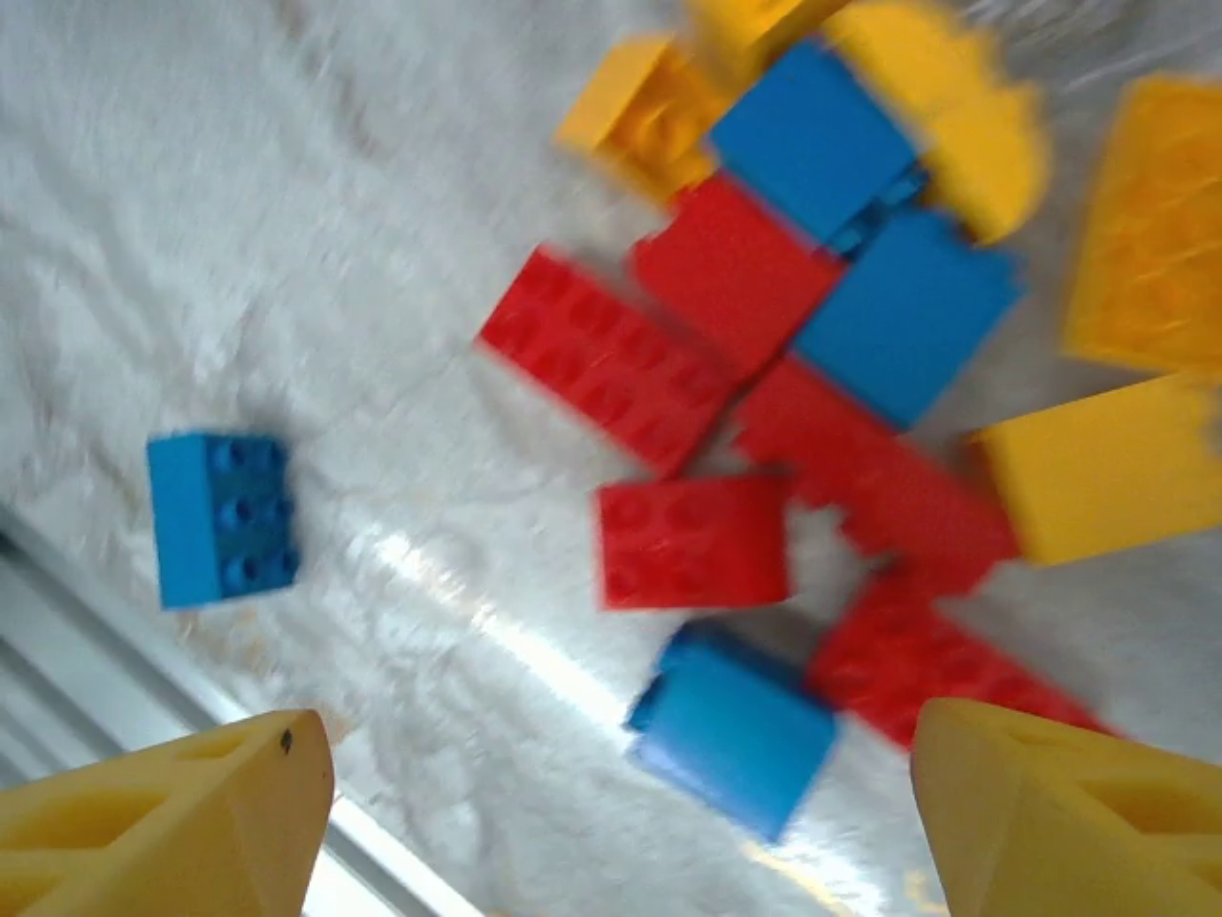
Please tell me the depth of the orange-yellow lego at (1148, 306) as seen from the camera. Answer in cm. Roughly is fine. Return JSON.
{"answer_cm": 16}

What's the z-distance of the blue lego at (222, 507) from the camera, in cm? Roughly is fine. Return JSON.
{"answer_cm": 20}

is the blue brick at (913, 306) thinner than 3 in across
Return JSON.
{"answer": true}

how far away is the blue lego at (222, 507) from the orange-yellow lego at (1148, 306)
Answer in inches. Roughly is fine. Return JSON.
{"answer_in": 9}

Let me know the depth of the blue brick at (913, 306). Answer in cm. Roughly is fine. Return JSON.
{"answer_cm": 16}

